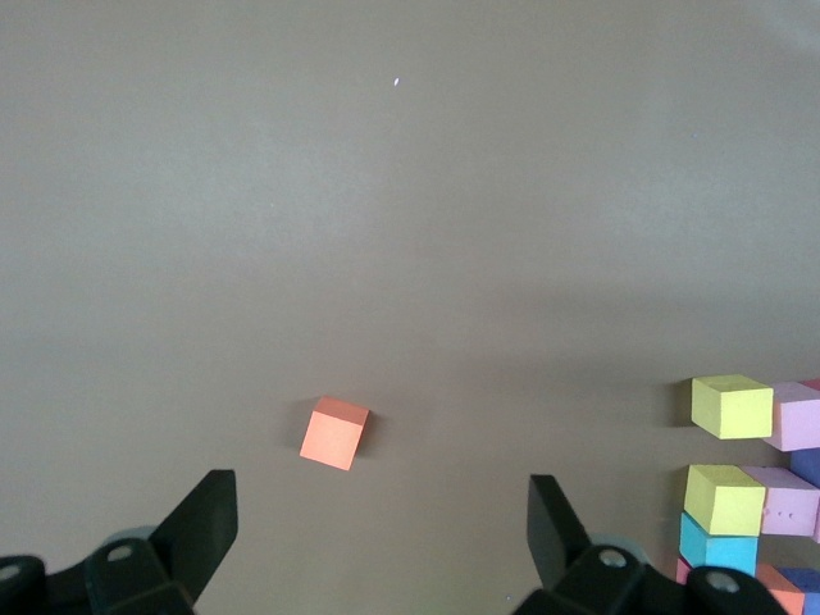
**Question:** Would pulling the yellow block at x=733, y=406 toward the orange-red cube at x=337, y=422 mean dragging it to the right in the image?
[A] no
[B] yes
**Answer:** [A]

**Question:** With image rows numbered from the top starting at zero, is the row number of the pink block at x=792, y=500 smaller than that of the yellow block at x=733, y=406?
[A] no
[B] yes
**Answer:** [A]

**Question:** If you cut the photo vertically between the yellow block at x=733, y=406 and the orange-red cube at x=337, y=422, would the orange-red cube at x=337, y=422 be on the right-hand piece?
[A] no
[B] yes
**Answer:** [A]

